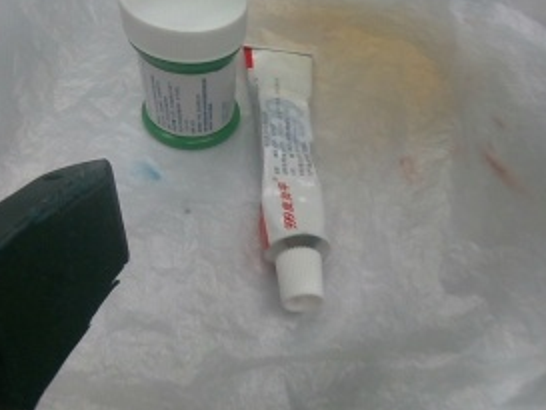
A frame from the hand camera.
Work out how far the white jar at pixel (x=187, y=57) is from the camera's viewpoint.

14.3 cm

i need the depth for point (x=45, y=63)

18.8 cm

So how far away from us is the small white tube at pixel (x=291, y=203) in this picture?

14.8 cm

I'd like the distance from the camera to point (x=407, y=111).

20.3 cm

